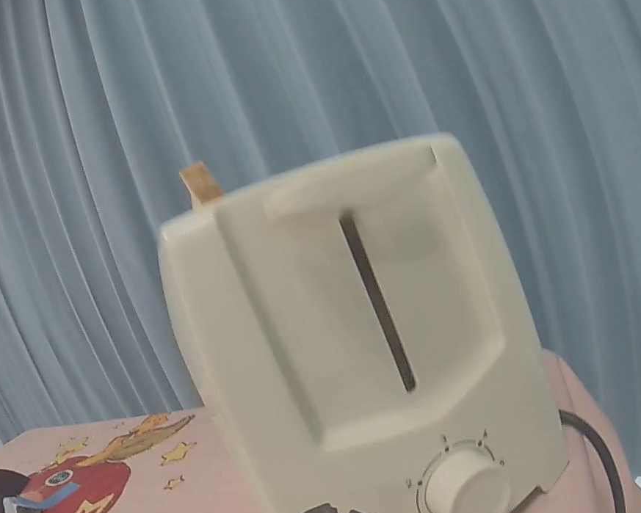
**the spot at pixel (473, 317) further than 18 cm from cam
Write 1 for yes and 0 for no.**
0

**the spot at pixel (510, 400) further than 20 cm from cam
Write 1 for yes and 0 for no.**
0

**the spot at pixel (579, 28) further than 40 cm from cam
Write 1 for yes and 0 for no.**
1

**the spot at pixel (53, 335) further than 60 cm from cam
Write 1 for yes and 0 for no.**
1

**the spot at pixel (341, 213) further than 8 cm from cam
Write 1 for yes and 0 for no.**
1

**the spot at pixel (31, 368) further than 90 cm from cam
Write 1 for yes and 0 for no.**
1

